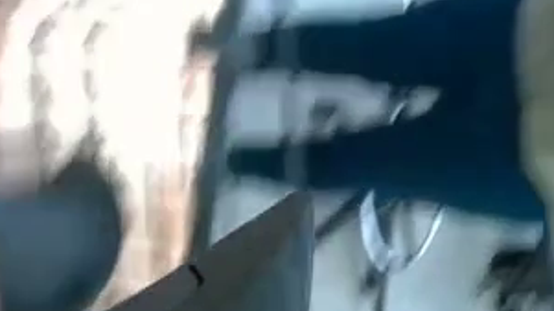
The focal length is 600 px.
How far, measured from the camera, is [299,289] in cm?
9.4

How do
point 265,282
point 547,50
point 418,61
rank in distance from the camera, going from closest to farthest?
point 265,282
point 547,50
point 418,61

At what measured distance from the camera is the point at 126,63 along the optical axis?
366 millimetres

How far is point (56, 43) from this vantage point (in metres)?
0.336

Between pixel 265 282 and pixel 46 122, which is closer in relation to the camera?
pixel 265 282

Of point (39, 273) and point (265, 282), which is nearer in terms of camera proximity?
point (265, 282)

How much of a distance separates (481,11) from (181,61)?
423mm

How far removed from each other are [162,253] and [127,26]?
14.0 centimetres

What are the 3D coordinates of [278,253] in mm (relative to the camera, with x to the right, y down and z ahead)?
(1, 13, 82)

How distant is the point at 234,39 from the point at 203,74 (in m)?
0.032

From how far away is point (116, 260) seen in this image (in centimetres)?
37.1

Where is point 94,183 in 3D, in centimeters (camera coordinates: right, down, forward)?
(-9.9, 1.5, 35.8)

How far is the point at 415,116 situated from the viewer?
0.753 m

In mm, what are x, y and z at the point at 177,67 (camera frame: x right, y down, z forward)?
(-61, -56, 391)

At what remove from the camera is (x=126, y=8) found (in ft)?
1.192

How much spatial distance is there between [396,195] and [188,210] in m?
0.451

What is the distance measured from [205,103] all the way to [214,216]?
7.6 centimetres

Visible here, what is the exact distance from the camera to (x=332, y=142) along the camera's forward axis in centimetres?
89.0

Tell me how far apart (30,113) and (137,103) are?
0.061 m

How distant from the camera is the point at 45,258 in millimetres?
341

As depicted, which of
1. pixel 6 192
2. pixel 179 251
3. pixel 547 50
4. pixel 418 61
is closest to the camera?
pixel 6 192

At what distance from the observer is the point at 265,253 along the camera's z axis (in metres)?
0.081
